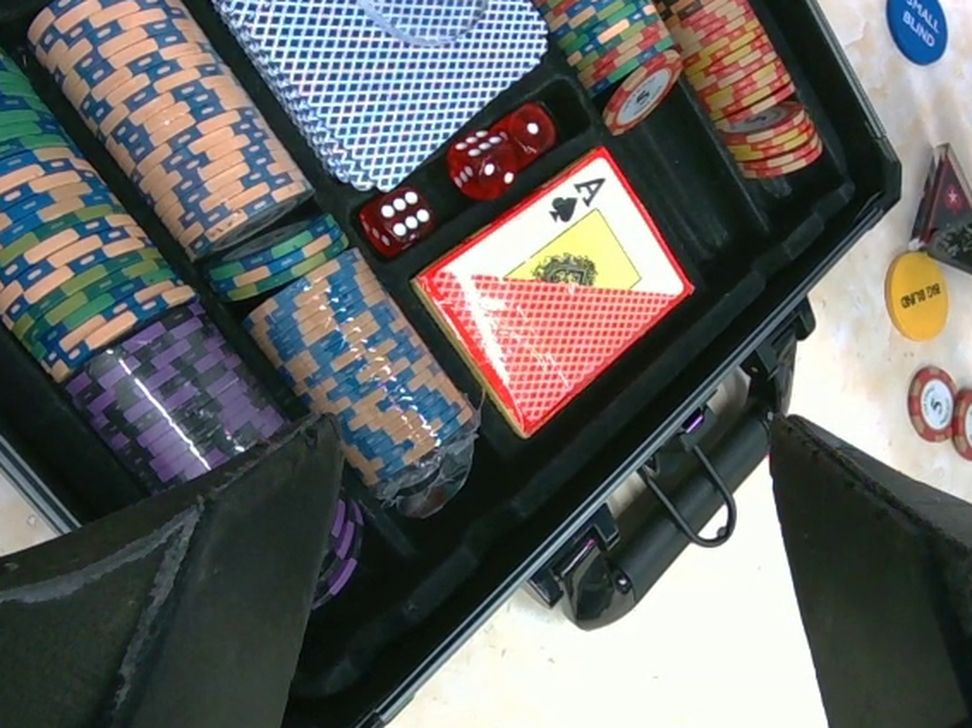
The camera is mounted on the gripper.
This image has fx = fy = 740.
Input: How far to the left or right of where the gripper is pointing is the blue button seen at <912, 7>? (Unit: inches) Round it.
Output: 8 right
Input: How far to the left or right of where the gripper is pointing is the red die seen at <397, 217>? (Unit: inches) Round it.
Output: 2 left
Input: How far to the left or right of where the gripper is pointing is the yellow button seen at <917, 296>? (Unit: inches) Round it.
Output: 8 right
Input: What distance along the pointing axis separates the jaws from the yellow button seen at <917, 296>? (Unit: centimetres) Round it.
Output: 19
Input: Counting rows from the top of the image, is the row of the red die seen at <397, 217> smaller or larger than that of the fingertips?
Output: Smaller
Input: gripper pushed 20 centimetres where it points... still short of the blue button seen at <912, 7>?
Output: Yes
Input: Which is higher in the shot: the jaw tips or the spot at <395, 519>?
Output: The jaw tips
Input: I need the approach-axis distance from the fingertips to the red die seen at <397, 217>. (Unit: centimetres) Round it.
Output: 10
